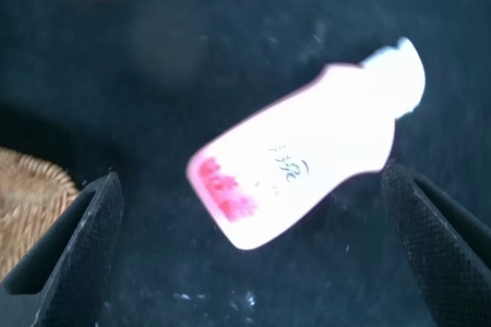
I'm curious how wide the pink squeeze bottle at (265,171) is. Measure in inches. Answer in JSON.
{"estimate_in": 1.8}
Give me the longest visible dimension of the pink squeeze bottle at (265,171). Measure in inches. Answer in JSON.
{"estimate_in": 4.6}
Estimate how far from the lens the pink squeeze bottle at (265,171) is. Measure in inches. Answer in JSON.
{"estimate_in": 6.3}
